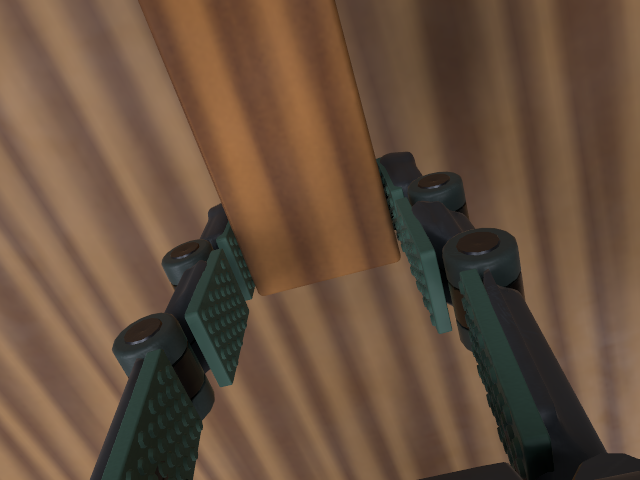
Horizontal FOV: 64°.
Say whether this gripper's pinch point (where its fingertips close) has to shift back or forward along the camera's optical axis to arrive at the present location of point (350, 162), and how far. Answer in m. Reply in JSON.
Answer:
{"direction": "back", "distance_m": 0.019}

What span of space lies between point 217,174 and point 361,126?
45mm

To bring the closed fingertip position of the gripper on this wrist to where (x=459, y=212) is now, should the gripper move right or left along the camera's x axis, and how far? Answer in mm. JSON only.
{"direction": "right", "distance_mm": 40}

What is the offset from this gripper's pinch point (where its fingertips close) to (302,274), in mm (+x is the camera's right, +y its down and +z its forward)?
(-5, 14, -2)

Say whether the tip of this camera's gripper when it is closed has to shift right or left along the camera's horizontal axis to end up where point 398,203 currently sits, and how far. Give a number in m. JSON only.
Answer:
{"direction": "right", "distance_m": 0.023}

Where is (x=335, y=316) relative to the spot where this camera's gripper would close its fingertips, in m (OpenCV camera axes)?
(0.010, 0.048, 0.133)

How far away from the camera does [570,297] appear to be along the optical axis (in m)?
0.294

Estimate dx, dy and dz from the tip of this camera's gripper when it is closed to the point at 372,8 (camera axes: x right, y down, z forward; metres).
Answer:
(0.024, -0.101, 0.058)

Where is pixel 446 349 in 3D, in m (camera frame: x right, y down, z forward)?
(0.078, 0.068, 0.313)

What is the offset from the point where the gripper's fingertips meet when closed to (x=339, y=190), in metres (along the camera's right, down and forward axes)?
(0.007, -0.012, -0.015)

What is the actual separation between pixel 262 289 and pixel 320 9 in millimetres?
88

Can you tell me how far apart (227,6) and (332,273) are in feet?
0.280

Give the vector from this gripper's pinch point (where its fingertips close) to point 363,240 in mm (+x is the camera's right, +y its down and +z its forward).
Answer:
(15, 3, -7)

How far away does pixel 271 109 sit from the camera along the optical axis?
0.145 m

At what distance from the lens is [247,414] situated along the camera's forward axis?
13.39 inches

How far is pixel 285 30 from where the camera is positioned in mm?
136

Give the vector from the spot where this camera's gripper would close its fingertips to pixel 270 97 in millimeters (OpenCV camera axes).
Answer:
(-13, -38, -27)

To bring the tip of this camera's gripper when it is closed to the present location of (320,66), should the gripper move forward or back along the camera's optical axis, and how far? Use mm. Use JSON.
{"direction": "back", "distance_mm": 31}

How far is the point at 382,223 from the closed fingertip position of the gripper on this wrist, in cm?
2.3

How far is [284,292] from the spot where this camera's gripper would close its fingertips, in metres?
0.132
